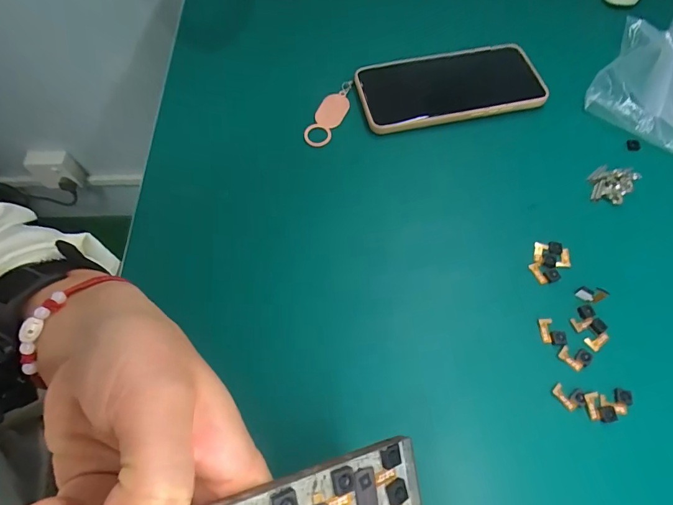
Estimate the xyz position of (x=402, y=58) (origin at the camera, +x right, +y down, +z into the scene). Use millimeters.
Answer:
(61, -177, 369)

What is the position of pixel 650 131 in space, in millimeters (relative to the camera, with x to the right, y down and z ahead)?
(269, -104, 344)

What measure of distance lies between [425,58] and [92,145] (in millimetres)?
820

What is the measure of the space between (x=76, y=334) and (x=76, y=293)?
3.7 centimetres

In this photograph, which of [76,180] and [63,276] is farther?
[76,180]

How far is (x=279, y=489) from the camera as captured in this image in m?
0.14

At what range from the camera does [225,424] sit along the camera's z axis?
145mm

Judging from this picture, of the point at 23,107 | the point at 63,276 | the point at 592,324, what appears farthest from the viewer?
the point at 23,107

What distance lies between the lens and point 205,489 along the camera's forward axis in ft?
0.45

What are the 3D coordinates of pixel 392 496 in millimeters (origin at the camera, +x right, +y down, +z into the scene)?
(24, 104, 172)

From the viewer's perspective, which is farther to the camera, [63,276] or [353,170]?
[353,170]

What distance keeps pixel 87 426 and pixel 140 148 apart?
0.83 m

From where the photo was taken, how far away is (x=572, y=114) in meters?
0.36

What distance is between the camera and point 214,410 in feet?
0.47

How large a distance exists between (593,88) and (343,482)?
1.276ft

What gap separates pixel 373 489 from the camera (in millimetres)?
168

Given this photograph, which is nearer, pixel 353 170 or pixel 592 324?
pixel 592 324

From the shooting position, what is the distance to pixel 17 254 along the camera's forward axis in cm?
23.6

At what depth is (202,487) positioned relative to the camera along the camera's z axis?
13.7 cm

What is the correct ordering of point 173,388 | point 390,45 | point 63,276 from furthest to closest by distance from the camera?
point 390,45
point 63,276
point 173,388

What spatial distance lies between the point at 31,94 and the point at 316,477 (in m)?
1.03

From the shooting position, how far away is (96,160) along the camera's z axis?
3.045 ft

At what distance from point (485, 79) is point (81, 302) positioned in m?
0.44
